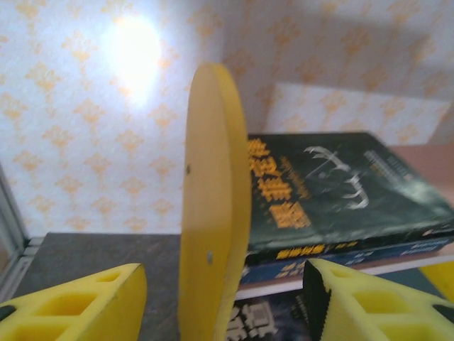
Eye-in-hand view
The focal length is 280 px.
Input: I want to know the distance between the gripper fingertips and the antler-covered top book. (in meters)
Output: About 0.184 m.
